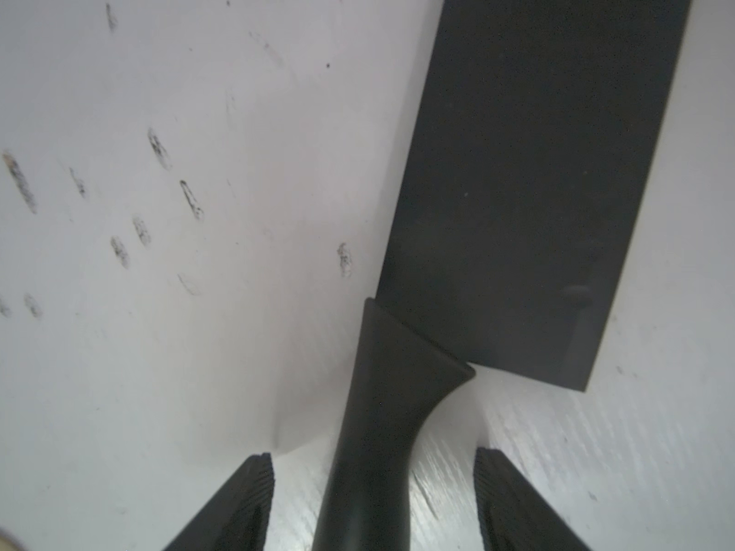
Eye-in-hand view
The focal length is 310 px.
Estimate the gripper-frame move that brings the fingertips to the black knife at pixel <526, 190>. [millimetres] No need to be exact. right: 52 millimeters, up: 69 millimeters, forward: 31 millimeters
